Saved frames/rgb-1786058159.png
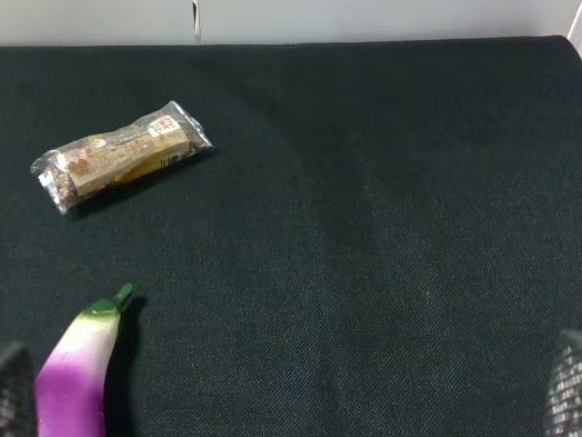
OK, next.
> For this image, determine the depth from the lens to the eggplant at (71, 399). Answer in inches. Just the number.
13.9
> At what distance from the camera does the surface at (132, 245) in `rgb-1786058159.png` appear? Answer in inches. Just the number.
18.7
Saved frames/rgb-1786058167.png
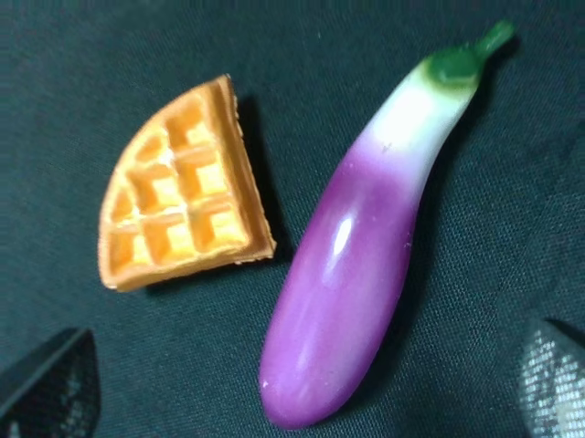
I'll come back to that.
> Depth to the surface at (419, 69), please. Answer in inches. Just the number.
9.5
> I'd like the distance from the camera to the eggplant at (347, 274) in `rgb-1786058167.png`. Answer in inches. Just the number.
9.1
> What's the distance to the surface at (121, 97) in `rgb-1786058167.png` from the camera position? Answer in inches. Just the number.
11.6
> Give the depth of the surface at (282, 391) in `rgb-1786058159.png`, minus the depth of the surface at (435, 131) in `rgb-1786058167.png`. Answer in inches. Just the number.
6.7
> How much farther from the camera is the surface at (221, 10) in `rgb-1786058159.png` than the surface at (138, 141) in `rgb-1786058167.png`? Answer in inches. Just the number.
14.6
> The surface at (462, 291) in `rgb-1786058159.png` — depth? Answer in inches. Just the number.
18.2
